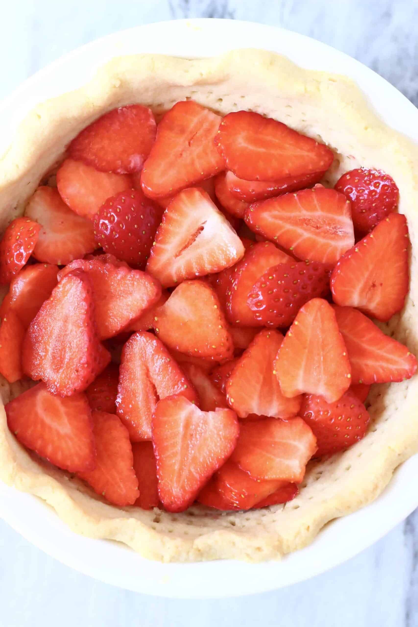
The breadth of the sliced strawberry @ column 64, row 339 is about 3 cm.
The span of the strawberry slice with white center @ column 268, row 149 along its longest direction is 5 cm.
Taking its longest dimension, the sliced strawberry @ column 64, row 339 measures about 5 cm.
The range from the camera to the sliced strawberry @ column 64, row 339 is 38 cm.
